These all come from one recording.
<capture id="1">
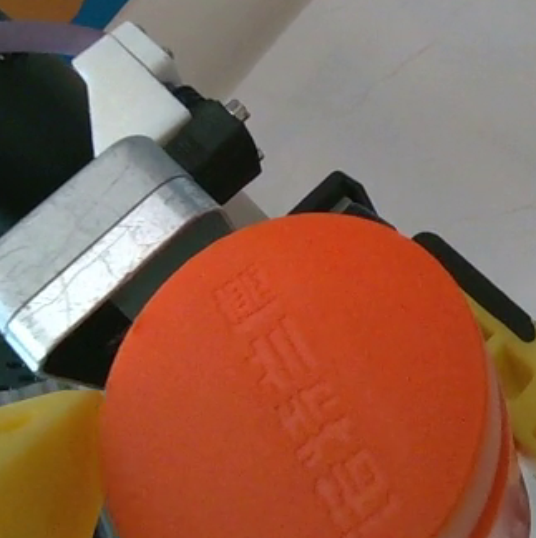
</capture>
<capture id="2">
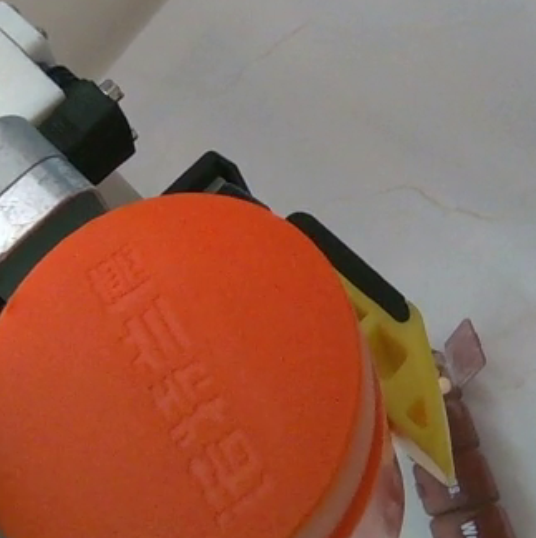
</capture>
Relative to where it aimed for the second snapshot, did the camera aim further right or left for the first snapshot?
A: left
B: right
A

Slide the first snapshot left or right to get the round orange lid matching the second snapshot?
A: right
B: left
B

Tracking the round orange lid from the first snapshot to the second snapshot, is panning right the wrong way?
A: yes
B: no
A

